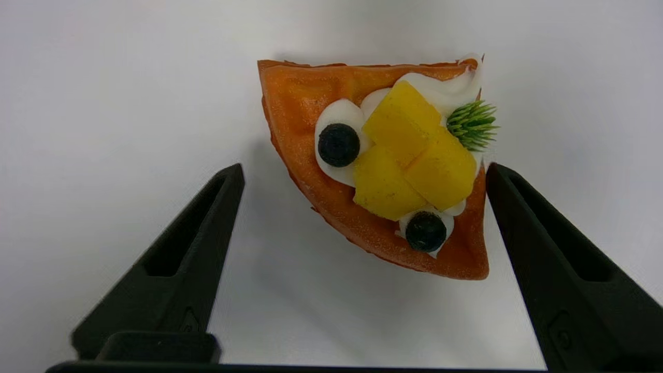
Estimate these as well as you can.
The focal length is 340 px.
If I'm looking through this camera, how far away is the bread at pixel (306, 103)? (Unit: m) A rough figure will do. 0.12
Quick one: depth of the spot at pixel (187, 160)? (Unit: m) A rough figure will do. 0.17
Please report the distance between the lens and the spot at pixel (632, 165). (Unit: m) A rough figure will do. 0.19
